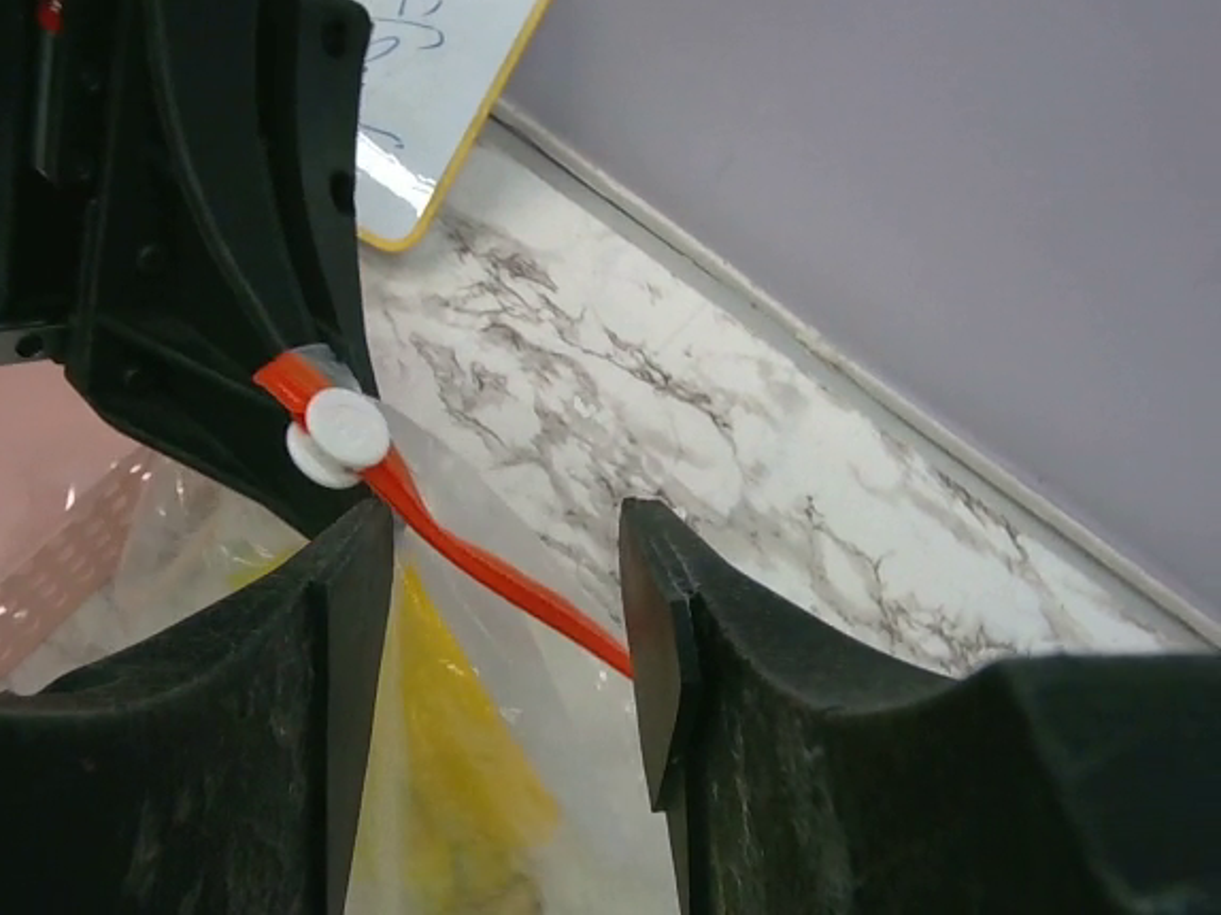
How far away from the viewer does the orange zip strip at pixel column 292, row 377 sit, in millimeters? Roughly 161 millimeters.
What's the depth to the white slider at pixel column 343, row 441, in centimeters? Roughly 16 centimeters.
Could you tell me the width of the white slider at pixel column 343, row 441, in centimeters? My estimate is 2 centimeters.
